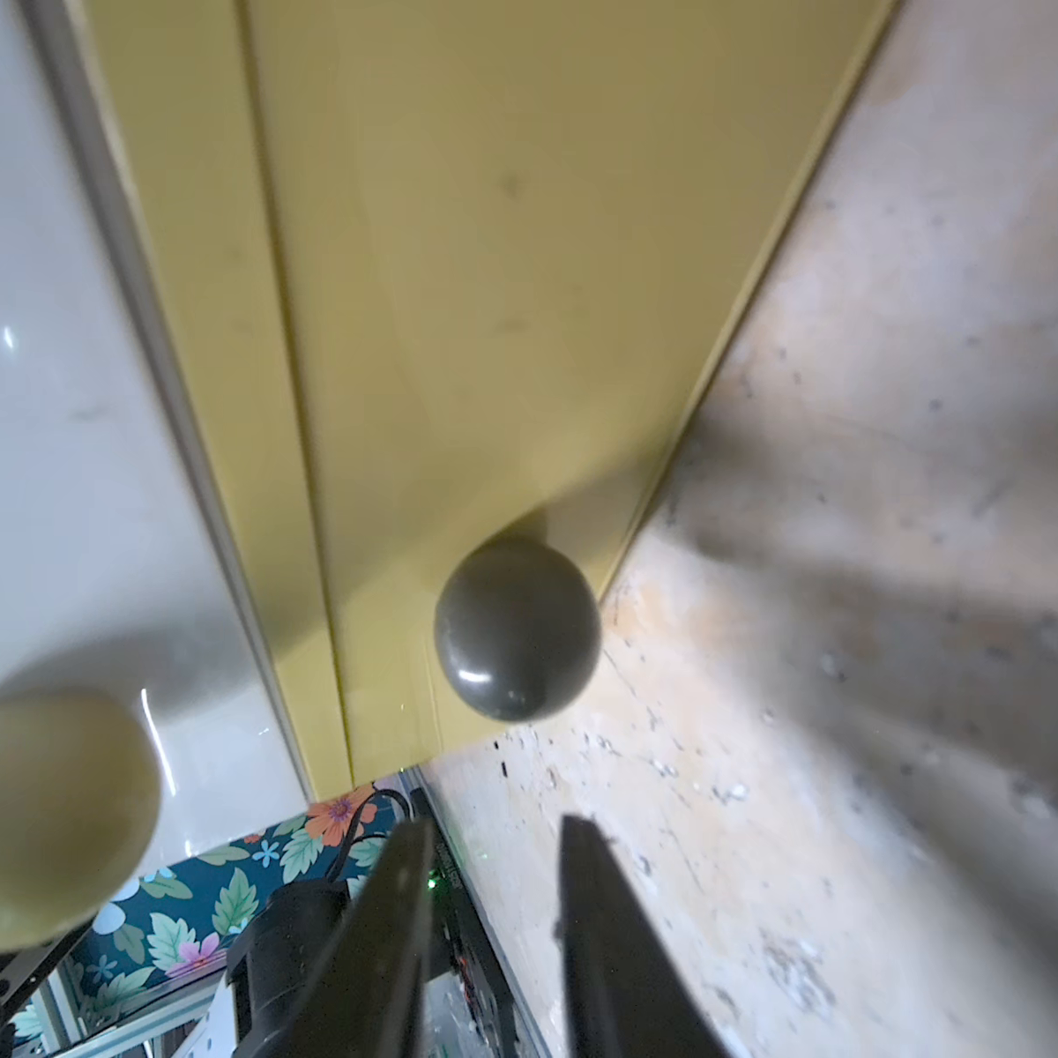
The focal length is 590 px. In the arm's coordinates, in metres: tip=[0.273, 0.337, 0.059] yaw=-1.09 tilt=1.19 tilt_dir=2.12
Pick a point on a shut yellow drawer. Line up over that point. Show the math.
Shut yellow drawer: pixel (473, 275)
Spot straight below the gripper: (719, 758)
Error right in the picture ≈ -0.005 m
Error up in the picture ≈ 0.081 m
Picture right, in the arm's axes = (cos(yaw), sin(yaw)) = (cos(-1.09), sin(-1.09)) = (0.462, -0.887)
Picture up, in the arm's axes = (-sin(yaw), cos(yaw)) = (0.887, 0.462)
Move = error right × picture right + error up × picture up = -0.005 × (0.462, -0.887) + 0.081 × (0.887, 0.462) = (0.070, 0.042) m
New position = tip + move = (0.273, 0.337) + (0.070, 0.042) = (0.343, 0.379) m
Length of the move = √(0.070² + 0.042²) = 0.082 m
Already lined up (within 0.02 m)? 0.082 ≥ 0.02, so no
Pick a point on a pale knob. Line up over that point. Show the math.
Pale knob: pixel (26, 824)
Spot straight below the gripper: (719, 758)
Error right in the picture ≈ -0.007 m
Error up in the picture ≈ 0.026 m, after correcting for the viewing angle (in raw pixels, the point is below the landing spot)
Picture right, in the arm's axes = (cos(yaw), sin(yaw)) = (cos(-1.09), sin(-1.09)) = (0.462, -0.887)
Picture up, in the arm's axes = (-sin(yaw), cos(yaw)) = (0.887, 0.462)
Move = error right × picture right + error up × picture up = -0.007 × (0.462, -0.887) + 0.026 × (0.887, 0.462) = (0.020, 0.018) m
New position = tip + move = (0.273, 0.337) + (0.020, 0.018) = (0.293, 0.355) m
Length of the move = √(0.020² + 0.018²) = 0.027 m
Already lined up (within 0.02 m)? 0.027 ≥ 0.02, so no
